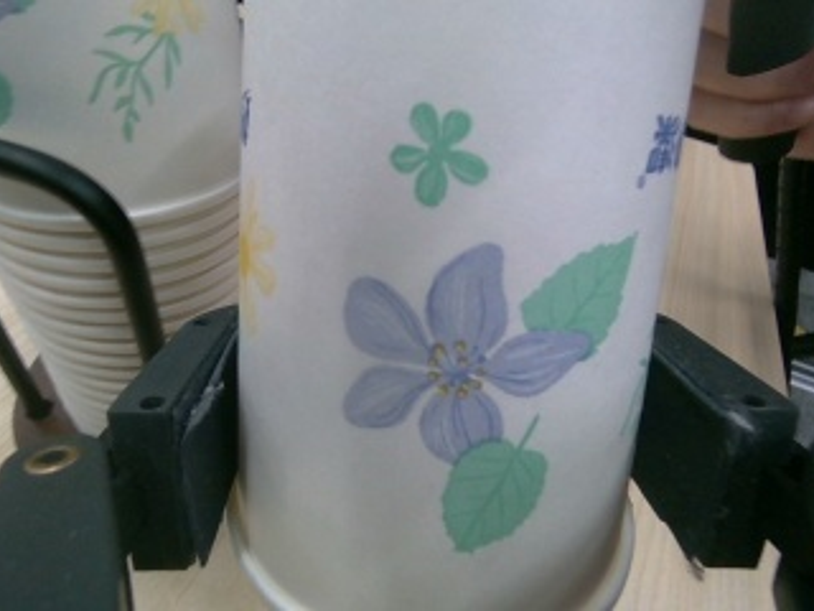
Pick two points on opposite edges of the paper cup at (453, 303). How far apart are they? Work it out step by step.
Real size ≈ 4.7 cm
Endpoints: (243, 298), (655, 308)
Apparent size = √((655 − 243)² + (308 − 298)²) = 412 px
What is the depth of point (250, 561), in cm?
7.2
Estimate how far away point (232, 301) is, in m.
0.142
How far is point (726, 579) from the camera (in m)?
0.190
